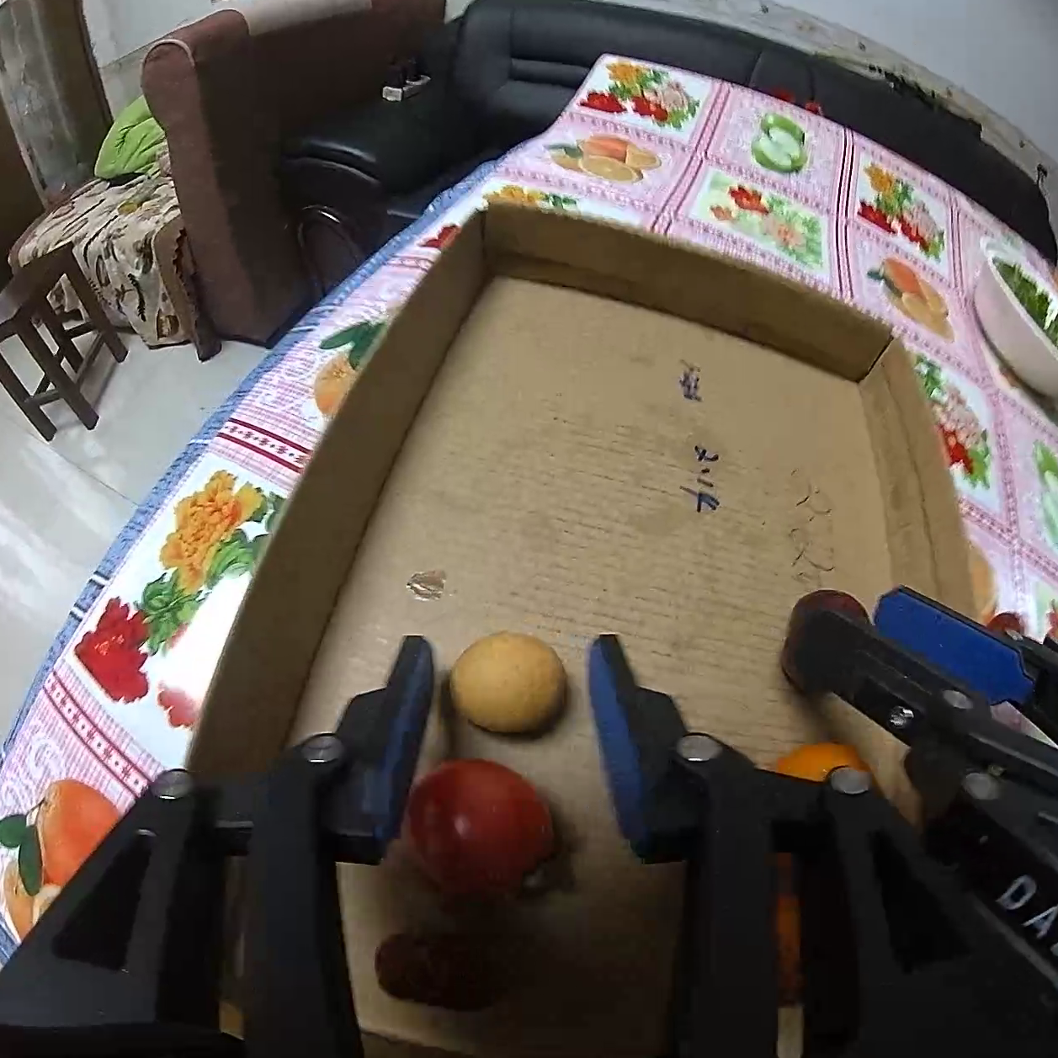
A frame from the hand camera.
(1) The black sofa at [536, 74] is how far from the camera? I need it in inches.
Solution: The camera is 39.5 inches from the black sofa at [536, 74].
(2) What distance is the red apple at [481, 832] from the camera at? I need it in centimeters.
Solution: It's roughly 9.2 centimeters from the lens.
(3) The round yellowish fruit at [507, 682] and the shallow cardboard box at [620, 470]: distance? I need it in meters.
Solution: Just about 0.087 meters.
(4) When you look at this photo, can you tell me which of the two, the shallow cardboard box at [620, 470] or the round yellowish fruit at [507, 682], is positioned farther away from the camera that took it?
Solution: The shallow cardboard box is the farther one.
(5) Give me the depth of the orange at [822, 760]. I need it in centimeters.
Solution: It's 10.3 centimeters away.
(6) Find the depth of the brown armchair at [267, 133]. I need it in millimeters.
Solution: That's 844 millimeters.
